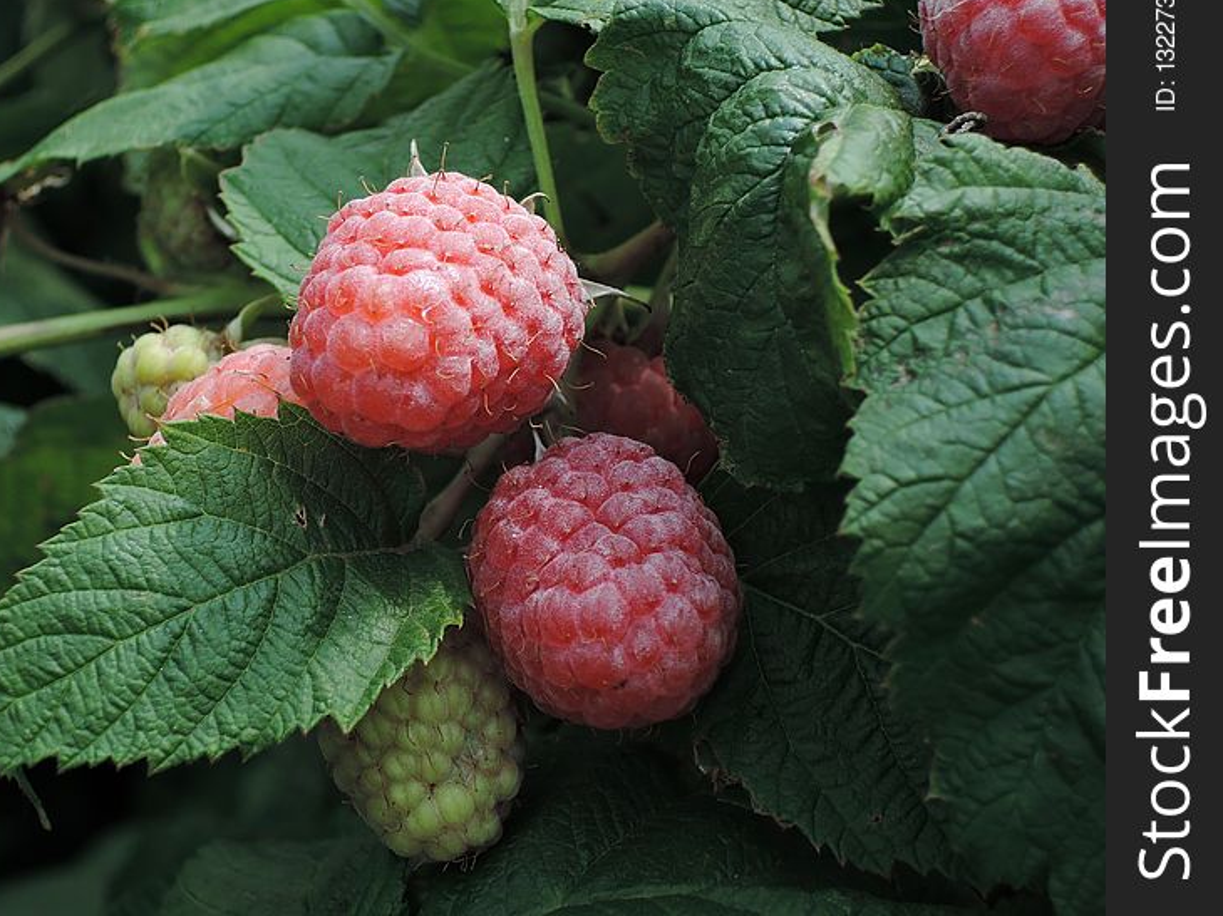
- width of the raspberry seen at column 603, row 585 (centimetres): 2.2
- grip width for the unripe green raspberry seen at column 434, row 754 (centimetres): 1.5
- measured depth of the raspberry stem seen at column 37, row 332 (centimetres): 22.9
